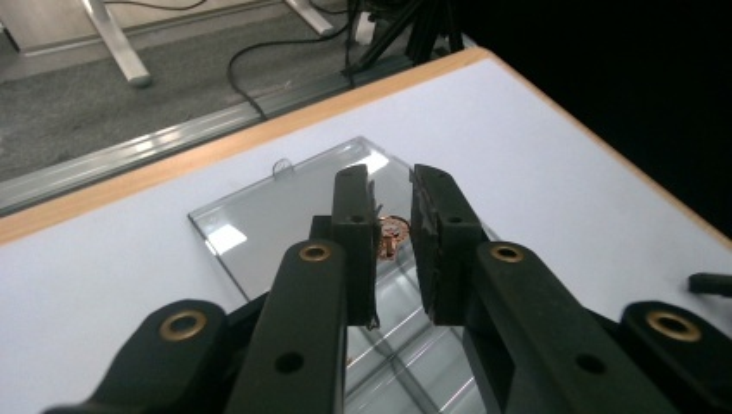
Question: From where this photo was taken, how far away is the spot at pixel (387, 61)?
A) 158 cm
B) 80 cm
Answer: A

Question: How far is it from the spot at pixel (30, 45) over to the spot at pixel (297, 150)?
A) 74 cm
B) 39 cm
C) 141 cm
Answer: C

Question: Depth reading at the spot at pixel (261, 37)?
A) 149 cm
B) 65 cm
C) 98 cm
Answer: A

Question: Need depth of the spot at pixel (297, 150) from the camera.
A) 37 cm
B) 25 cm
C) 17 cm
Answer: A

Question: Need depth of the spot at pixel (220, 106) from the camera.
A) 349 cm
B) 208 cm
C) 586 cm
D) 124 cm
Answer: D

